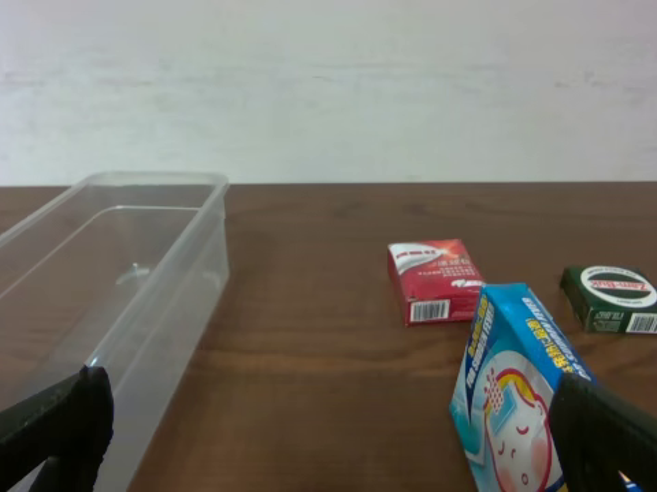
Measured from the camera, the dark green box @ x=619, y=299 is 34.2 centimeters away.
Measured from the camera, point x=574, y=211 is 52.5 centimeters away.
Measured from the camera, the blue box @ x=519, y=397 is 20.0 centimeters away.
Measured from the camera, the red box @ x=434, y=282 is 35.5 centimeters away.
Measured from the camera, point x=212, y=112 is 55.7 centimeters away.
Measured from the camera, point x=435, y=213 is 52.9 centimeters away.
